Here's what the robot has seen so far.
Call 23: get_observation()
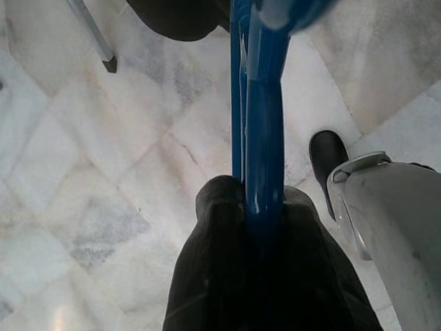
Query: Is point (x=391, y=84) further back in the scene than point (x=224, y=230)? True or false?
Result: True
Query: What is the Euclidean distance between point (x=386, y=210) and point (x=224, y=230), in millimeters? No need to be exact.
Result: 140 mm
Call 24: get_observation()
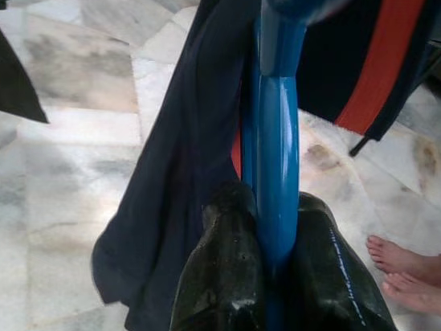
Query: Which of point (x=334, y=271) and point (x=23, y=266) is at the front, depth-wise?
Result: Point (x=334, y=271)
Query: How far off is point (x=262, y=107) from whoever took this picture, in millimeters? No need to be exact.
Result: 69 mm
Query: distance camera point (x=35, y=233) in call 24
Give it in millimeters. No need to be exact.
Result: 763 mm
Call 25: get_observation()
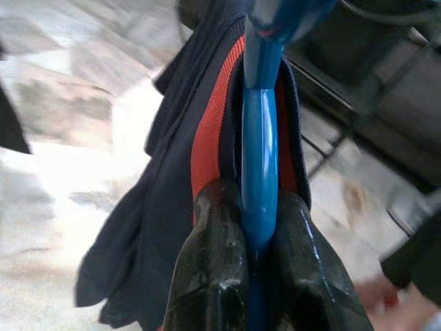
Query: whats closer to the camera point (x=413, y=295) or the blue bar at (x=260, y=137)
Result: The blue bar at (x=260, y=137)
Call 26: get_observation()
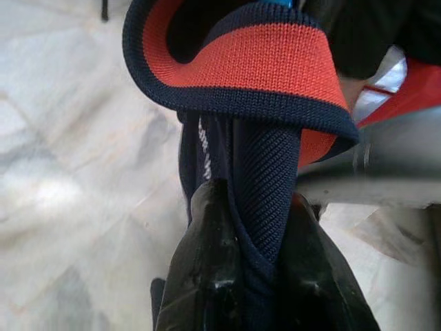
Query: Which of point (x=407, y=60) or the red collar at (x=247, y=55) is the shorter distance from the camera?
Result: The red collar at (x=247, y=55)
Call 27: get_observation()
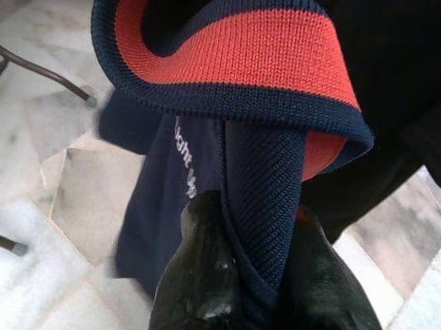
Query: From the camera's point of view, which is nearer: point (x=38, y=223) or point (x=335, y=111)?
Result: Point (x=335, y=111)
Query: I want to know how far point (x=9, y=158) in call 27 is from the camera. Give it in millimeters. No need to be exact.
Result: 837 mm
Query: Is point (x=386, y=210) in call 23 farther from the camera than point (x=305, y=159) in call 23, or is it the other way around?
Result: Point (x=305, y=159) in call 23
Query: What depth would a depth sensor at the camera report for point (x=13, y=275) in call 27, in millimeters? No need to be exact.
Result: 696 mm
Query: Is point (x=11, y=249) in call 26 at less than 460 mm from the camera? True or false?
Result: False
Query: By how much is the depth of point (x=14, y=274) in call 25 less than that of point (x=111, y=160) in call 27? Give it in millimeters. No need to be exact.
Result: 204 mm
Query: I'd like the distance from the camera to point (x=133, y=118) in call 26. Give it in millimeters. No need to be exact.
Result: 885 mm
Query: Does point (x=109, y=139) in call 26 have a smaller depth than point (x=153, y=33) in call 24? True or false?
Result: True
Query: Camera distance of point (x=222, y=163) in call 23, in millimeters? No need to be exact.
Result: 663 mm
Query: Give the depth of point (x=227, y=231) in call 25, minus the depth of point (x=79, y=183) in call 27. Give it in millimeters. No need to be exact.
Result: -760 mm
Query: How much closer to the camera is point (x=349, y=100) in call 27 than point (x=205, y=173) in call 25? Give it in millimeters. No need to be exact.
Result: 36 mm
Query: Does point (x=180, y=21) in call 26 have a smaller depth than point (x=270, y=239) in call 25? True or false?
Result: False
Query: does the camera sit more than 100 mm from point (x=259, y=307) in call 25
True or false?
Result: False
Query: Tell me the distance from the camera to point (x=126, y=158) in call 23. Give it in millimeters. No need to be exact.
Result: 725 mm
